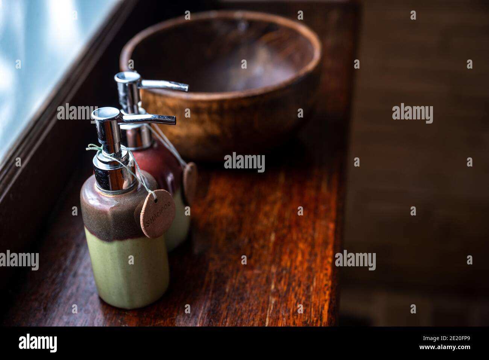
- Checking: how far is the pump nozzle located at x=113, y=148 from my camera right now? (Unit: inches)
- 24.5 inches
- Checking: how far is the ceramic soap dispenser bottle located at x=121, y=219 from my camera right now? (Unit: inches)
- 25.0 inches
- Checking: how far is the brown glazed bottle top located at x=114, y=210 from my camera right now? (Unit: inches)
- 24.8 inches
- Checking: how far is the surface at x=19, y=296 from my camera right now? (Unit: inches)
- 27.4 inches
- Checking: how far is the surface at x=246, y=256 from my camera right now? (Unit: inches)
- 29.3 inches
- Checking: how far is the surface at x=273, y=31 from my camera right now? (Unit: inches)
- 37.0 inches
